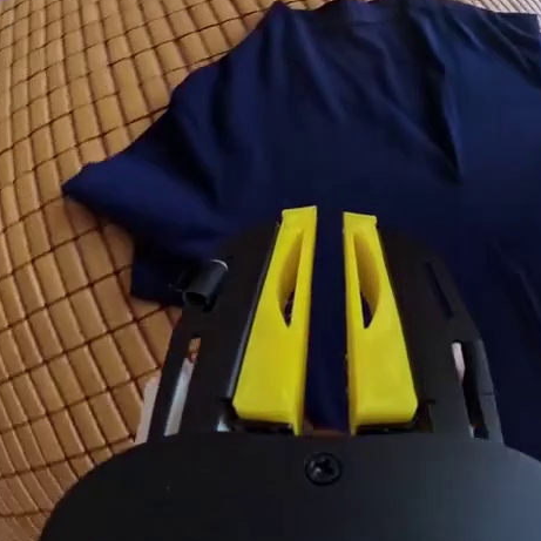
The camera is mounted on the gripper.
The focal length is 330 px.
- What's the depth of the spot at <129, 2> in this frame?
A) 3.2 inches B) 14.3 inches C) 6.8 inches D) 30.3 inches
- B
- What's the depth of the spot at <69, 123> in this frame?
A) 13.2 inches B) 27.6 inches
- A
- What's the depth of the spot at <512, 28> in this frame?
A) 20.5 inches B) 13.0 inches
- B
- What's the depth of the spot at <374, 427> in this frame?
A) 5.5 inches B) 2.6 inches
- B
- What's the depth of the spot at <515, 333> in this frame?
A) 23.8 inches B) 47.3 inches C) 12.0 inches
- C
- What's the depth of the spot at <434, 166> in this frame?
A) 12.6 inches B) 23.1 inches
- A
